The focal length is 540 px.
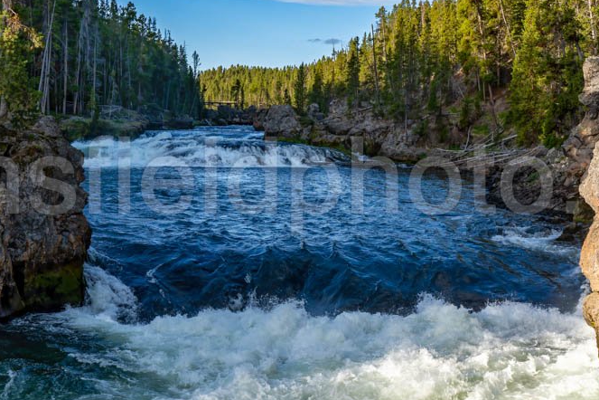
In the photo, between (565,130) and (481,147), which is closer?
(565,130)

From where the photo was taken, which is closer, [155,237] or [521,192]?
[155,237]

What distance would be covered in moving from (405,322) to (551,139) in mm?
28078

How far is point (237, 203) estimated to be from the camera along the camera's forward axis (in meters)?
34.2

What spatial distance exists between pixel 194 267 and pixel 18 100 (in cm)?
877

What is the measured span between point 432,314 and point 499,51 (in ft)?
181

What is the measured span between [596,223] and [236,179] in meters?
33.3

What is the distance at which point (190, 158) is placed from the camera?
169ft

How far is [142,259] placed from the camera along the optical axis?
21575 millimetres

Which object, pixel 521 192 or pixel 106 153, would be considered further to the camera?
pixel 106 153

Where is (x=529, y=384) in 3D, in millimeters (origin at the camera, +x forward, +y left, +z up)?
(13406, -5295, -4249)

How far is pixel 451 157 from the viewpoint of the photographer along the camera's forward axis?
5442cm

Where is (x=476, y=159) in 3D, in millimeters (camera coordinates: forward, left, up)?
(49310, -15358, 3615)

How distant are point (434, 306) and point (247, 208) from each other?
16.6 meters

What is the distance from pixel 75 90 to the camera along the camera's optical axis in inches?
2629

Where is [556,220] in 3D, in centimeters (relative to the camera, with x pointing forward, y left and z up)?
(3122, -1392, -105)

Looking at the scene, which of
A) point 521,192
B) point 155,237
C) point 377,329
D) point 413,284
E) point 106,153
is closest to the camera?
point 377,329

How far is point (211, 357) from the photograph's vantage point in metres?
14.2

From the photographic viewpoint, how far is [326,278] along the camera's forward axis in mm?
20900

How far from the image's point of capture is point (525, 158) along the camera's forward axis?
42682mm

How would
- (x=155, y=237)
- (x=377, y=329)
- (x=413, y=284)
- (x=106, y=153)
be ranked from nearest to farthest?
(x=377, y=329)
(x=413, y=284)
(x=155, y=237)
(x=106, y=153)

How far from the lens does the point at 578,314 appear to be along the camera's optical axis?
57.8 ft

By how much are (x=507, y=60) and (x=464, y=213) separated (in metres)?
37.0
